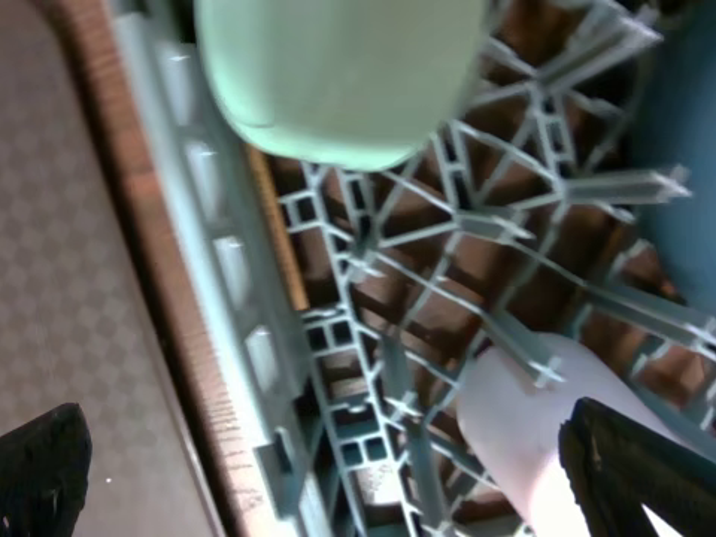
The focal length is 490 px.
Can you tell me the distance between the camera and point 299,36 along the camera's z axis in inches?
5.89

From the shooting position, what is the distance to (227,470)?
0.286m

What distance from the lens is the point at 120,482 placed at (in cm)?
28.5

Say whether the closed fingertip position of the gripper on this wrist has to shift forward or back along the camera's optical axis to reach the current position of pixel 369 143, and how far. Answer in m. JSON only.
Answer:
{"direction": "forward", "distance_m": 0.078}

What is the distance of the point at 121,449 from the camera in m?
0.282

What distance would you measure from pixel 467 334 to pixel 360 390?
2.62 inches

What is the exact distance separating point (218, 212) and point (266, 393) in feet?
0.241

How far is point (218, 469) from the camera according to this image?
286 mm

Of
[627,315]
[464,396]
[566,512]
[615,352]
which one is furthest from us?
[615,352]

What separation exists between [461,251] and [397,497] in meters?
0.147

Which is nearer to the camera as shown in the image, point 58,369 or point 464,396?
point 464,396

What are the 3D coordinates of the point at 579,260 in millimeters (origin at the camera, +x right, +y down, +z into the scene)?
(116, -4, 264)

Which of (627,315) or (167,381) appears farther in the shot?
(167,381)

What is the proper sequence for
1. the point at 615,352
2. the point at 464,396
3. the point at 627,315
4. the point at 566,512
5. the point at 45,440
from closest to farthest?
the point at 45,440
the point at 566,512
the point at 627,315
the point at 464,396
the point at 615,352

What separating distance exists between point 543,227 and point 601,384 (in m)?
0.082

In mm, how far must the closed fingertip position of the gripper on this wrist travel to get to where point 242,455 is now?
214

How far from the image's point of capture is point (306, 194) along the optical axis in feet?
0.801

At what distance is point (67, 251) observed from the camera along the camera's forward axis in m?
0.265

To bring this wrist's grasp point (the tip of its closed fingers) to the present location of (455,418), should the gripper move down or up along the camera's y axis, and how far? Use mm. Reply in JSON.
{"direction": "down", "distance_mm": 48}

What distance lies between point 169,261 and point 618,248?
237mm

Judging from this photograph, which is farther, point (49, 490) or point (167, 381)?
point (167, 381)

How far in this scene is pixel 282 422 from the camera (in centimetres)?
19.4

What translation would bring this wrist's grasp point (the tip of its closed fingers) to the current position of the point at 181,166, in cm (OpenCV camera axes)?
(-5.4, -7.0, 7.0)

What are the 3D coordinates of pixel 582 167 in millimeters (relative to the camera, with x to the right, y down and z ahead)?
(108, -49, 244)

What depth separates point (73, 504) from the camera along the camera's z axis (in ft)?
0.286

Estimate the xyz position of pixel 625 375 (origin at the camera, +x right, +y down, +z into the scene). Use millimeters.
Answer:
(138, 55, 262)
